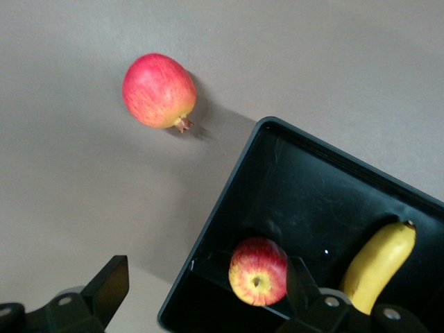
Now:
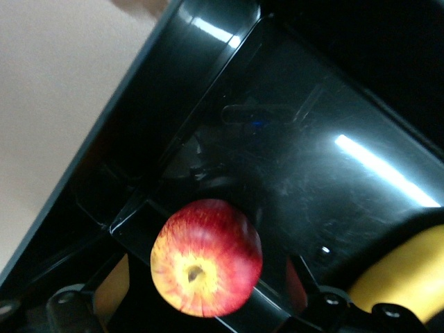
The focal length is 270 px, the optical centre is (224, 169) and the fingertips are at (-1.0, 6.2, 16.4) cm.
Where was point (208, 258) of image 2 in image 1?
[263, 272]
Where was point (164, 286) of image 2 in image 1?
[242, 292]
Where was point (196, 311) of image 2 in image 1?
[262, 303]
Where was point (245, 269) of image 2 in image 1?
[283, 274]
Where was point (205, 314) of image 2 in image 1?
[266, 303]
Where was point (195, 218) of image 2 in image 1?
[251, 252]
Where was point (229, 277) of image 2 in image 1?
[276, 279]
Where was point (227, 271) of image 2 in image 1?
[275, 277]
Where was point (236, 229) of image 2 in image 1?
[274, 253]
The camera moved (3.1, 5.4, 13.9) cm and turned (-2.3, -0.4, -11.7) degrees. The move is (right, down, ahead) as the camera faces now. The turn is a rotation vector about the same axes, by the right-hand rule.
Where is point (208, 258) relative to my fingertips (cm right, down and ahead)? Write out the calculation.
In image 1: (263, 272)
Lens distortion: small
Without the rotation = (263, 272) rotated by (2.3, 0.4, 11.7) degrees = (244, 266)
Disparity in x = 244 - 208 = 36 px
Pixels from centre = 244 - 224 = 20 px
Depth = (focal length * move right - pixels from centre * move ahead) / disparity = (270 * 3.1 - 20 * 13.9) / 36 = (837 - 278) / 36 = 559 / 36 = 15.5 cm
Right of the camera = (x - centre x) * depth / focal length = (208 - 224) * 15.5 / 270 = -0.9 cm
Down from the camera = (y - centre y) * depth / focal length = (258 - 169) * 15.5 / 270 = 5.1 cm
Offset = (right, down, depth) - fingertips = (-0.9, 5.1, 15.5) - (-1.0, 6.2, 16.4) = (0.1, -1.1, -0.9) cm
Between the fingers? maybe
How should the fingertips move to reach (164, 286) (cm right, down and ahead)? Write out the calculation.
In image 1: (242, 292)
Lens distortion: small
Without the rotation = (242, 292) rotated by (2.3, 0.4, 11.7) degrees = (220, 280)
Disparity in x = 220 - 164 = 56 px
Pixels from centre = 220 - 224 = -4 px
Depth = (focal length * move right - pixels from centre * move ahead) / disparity = (270 * 3.1 - (-4) * 13.9) / 56 = (837 - (-55.6)) / 56 = 892.6 / 56 = 15.9 cm
Right of the camera = (x - centre x) * depth / focal length = (164 - 224) * 15.9 / 270 = -3.5 cm
Down from the camera = (y - centre y) * depth / focal length = (286 - 169) * 15.9 / 270 = 6.9 cm
Offset = (right, down, depth) - fingertips = (-3.5, 6.9, 15.9) - (-1.0, 6.2, 16.4) = (-2.5, 0.7, -0.5) cm
Between the fingers? maybe
